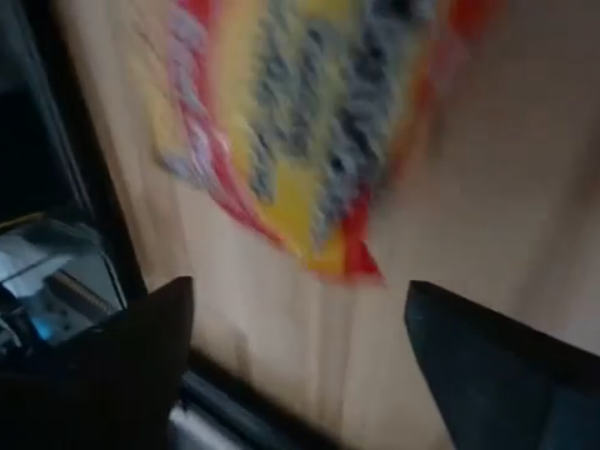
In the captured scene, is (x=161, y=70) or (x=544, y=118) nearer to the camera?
(x=544, y=118)

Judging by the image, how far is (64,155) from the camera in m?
0.236

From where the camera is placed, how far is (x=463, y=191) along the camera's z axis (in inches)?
4.89

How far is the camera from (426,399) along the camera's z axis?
0.180 m

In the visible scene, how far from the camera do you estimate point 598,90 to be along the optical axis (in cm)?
9.5

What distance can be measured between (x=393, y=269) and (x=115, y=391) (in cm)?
11.4

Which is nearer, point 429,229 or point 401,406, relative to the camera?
point 429,229

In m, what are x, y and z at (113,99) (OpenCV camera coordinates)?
(-0.095, -0.064, 0.198)

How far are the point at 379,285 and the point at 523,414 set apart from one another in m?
0.094

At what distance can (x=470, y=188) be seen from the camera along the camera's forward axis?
12.2 cm

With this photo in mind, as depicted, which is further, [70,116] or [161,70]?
[70,116]

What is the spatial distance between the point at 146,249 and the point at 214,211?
3.48 inches

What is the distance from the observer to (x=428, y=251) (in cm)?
14.2

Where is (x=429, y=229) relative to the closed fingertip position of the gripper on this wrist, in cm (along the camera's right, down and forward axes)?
(4.1, -1.9, 2.7)

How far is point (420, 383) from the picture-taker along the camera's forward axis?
0.176 meters

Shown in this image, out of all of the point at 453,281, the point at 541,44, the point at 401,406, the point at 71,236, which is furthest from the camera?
the point at 71,236

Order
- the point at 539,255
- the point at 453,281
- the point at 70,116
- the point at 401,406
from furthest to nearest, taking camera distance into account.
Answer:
the point at 70,116 → the point at 401,406 → the point at 453,281 → the point at 539,255

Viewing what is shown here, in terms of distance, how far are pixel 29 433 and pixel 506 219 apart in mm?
122

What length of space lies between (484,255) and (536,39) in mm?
63

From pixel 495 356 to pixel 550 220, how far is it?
58 millimetres

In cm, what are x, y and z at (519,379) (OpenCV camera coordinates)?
(3.6, 2.5, 6.9)

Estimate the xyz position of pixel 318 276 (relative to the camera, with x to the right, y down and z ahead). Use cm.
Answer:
(0.8, 2.3, 18.0)

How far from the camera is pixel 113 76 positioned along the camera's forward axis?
0.189 meters

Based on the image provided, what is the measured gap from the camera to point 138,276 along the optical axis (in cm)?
28.4

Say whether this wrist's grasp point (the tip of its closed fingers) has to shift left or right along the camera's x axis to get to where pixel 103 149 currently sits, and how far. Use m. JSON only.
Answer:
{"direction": "left", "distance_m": 0.117}

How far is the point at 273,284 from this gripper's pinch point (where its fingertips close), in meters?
0.094

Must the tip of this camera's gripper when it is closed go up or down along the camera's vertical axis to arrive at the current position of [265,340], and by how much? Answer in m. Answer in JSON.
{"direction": "down", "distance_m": 0.047}
